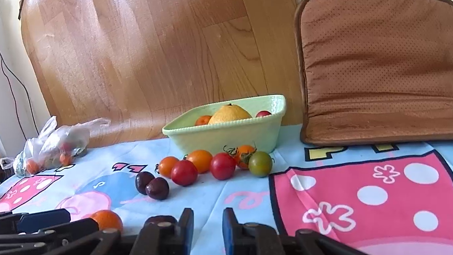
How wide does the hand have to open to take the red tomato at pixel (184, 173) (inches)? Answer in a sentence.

The true width of the red tomato at pixel (184, 173) is 1.2 in.

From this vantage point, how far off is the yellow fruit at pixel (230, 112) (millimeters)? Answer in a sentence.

The yellow fruit at pixel (230, 112) appears at a camera distance of 316 mm.

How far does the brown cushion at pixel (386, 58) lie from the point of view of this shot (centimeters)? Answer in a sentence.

Measured from the camera, the brown cushion at pixel (386, 58) is 30.7 cm away.

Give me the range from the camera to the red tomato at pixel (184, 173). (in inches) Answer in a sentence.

The camera sees the red tomato at pixel (184, 173) at a depth of 10.9 in.

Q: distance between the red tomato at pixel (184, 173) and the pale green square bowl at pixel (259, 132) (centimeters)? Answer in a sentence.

In the real scene, the red tomato at pixel (184, 173) and the pale green square bowl at pixel (259, 132) are separated by 10.3 cm, point to point.

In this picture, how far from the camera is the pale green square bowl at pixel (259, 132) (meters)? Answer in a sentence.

The pale green square bowl at pixel (259, 132) lies at roughly 0.293 m from the camera.

